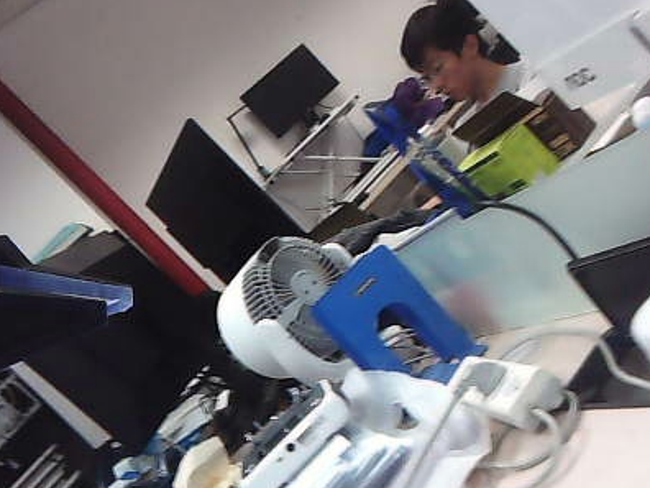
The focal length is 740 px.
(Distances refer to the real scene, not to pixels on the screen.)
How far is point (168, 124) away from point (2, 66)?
84.4 cm

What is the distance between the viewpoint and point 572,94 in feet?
3.16

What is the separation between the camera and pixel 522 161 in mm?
1081

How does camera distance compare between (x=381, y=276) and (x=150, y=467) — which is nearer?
(x=381, y=276)

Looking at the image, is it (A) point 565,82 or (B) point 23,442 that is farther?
(B) point 23,442

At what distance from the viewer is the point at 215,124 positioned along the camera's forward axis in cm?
401.8

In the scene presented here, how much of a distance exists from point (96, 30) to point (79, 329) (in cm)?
391.4

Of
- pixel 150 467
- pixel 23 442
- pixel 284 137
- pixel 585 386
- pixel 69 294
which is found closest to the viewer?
pixel 69 294

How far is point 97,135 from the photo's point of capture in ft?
12.25

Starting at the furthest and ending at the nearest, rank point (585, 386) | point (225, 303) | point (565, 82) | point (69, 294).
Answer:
point (225, 303) → point (565, 82) → point (585, 386) → point (69, 294)

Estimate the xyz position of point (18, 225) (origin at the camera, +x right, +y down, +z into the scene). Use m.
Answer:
(-1.357, -0.080, 3.261)

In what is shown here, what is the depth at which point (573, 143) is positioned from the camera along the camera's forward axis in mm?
1112

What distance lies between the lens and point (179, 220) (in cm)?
189.2

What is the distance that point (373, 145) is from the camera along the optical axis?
4291 millimetres

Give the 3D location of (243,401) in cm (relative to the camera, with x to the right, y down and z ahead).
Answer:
(-16.5, 32.1, 150.1)

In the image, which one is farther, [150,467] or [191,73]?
[191,73]

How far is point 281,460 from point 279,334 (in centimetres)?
23.4

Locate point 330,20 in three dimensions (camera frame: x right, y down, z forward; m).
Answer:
(0.032, -1.326, 4.500)

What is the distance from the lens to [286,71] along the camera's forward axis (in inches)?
165.68

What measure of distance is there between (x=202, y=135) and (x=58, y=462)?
2.14 metres

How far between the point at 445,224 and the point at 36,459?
2.77m

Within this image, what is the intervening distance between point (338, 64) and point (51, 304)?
4.27m

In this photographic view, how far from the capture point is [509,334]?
0.97 meters
